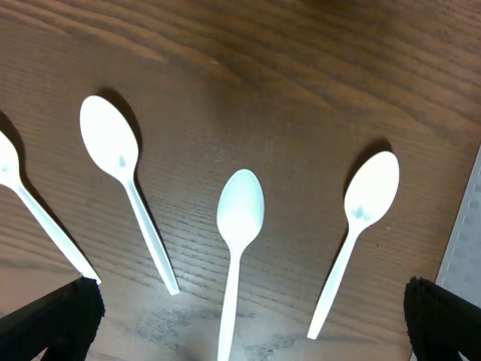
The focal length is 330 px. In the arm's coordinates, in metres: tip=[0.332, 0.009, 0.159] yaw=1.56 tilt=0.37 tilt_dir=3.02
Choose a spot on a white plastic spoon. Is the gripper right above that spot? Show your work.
White plastic spoon: pixel (107, 133)
Where the gripper would land: (238, 205)
Error right in the image ≈ -0.099 m
Error up in the image ≈ 0.056 m
Image right, in the arm's axes = (cos(yaw), sin(yaw)) = (cos(1.56), sin(1.56)) = (0.011, 1.000)
Image up, in the arm's axes = (-sin(yaw), cos(yaw)) = (-1.000, 0.011)
Move = error right × image right + error up × image up = -0.099 × (0.011, 1.000) + 0.056 × (-1.000, 0.011) = (-0.057, -0.098) m
Target = tip + move = (0.332, 0.009) + (-0.057, -0.098) = (0.275, -0.089) m
Length of the move = √((-0.057)² + (-0.098)²) = 0.113 m
Lined up (within 0.02 m)? 0.113 ≥ 0.02, so no
